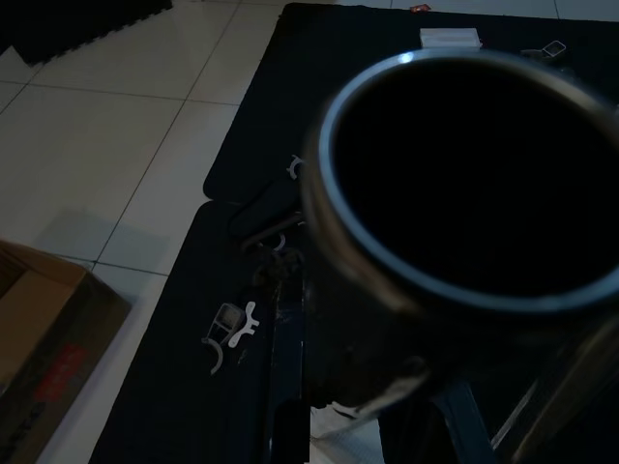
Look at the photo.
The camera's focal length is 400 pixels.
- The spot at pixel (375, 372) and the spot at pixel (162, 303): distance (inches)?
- 30 inches
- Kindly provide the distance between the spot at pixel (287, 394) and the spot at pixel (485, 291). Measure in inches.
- 2 inches
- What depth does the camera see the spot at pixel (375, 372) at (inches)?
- 3 inches
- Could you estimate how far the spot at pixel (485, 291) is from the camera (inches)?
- 3 inches
